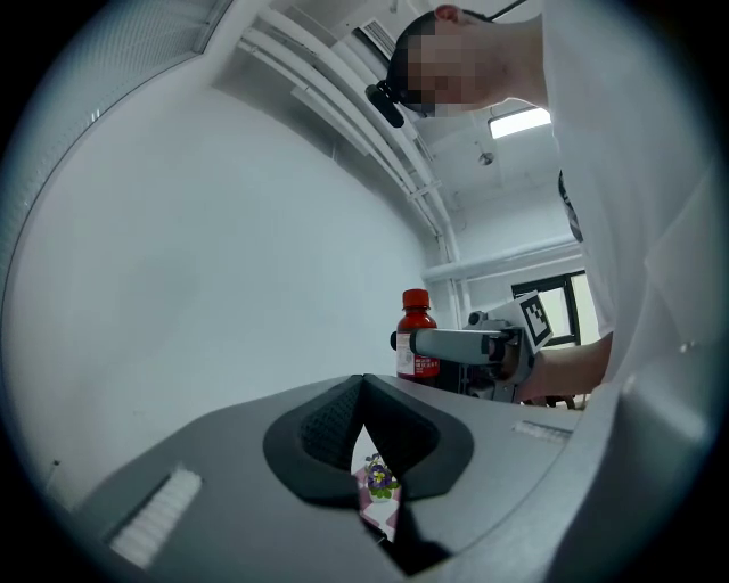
Q: Camera-wise, the bottle or the point at 457,236, which is closer? Use a full sentence.
A: Measured from the camera, the closer of the bottle and the point at 457,236 is the bottle.
Q: How distant is the point at 423,245 from the point at 411,226? Round it. Reply in plain English.
A: Straight-line distance, the point at 411,226 to the point at 423,245: 0.4 m.
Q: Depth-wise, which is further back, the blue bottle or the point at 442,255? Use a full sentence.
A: I don't see the blue bottle anywhere in the frame.
